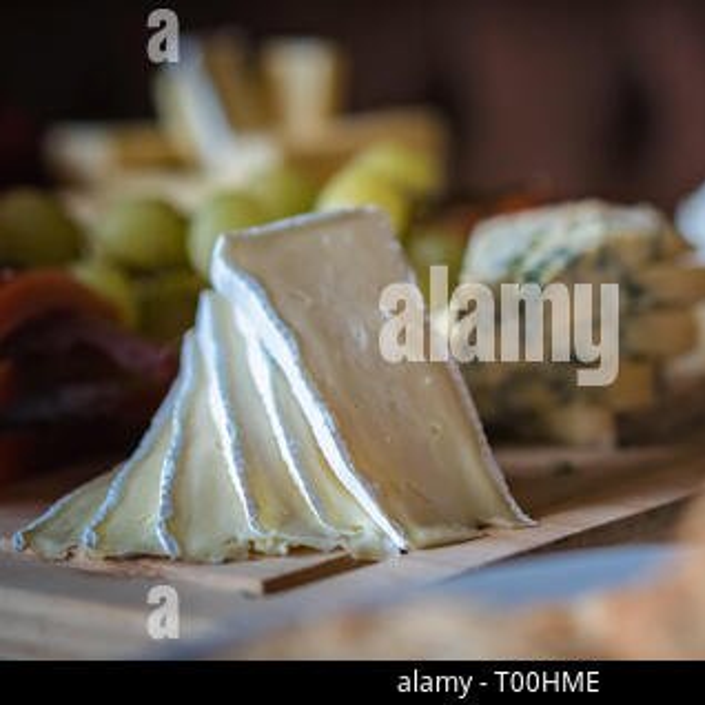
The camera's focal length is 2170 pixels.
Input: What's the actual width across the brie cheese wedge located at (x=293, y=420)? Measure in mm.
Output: Approx. 84 mm.
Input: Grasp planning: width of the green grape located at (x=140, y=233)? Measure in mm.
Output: Approx. 20 mm.
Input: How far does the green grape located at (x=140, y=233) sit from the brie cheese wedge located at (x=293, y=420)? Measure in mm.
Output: Approx. 104 mm.
